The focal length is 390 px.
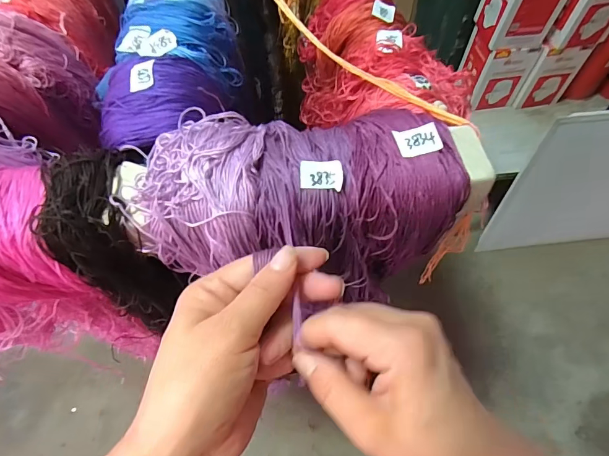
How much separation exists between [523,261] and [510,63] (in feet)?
2.024

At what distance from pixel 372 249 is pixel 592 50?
1.075m

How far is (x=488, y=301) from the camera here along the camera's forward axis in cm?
131.9

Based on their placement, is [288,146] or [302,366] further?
[288,146]

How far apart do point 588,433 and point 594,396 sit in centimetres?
13.0

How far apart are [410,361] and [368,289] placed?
0.148 metres

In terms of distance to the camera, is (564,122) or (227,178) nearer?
(227,178)

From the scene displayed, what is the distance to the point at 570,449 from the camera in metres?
1.108

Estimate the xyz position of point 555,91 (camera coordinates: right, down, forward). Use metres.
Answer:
(0.702, -0.383, 1.078)

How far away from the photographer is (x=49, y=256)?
246mm

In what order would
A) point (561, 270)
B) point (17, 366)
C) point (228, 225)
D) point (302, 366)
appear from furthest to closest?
point (17, 366) > point (561, 270) > point (228, 225) > point (302, 366)

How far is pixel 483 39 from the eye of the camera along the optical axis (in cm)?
99.4

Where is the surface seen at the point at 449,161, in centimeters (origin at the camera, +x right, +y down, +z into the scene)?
(9.5, -4.3, 25.1)

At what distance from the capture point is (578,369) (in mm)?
1110

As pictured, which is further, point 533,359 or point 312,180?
point 533,359

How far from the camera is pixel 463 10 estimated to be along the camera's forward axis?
1031mm

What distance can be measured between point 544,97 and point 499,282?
0.594 m

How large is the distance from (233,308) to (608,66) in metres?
1.269

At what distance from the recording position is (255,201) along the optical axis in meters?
0.242

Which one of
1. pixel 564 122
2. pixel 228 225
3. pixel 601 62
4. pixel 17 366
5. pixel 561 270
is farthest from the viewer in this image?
pixel 17 366

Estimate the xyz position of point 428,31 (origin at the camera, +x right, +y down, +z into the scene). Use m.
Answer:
(0.397, -0.631, 1.234)

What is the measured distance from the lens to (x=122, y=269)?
279 millimetres

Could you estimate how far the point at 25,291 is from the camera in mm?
273
